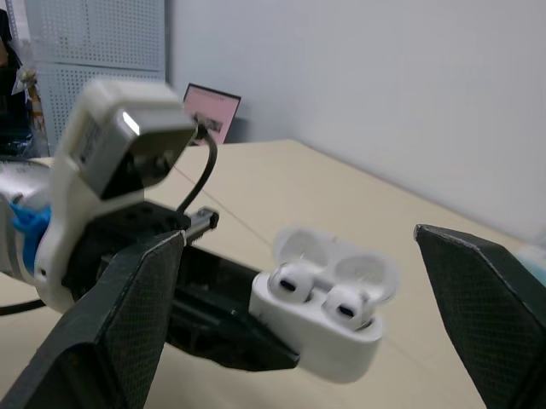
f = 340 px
How much distance separates the camera from point (271, 294)?
=> 12.4 cm.
How far away from the viewer does the earbud case seen at (318, 331) sit?
=> 11.6 cm.
How far apart, point to point, are point (29, 79) and the earbud case seen at (318, 331)?
=> 144.1 cm.
Estimate the camera's range to point (257, 361).
=> 12.4 cm.
Estimate how far from the lens point (29, 79) is.
=> 115.3 cm.
Compute the depth of point (11, 182) in camera coordinates.
=> 16.7 cm.
Check whether point (60, 24) lies at a greater depth than point (318, 267).
=> Yep.
Does point (494, 394) lie beyond 20 cm of the camera?
=> Nope.
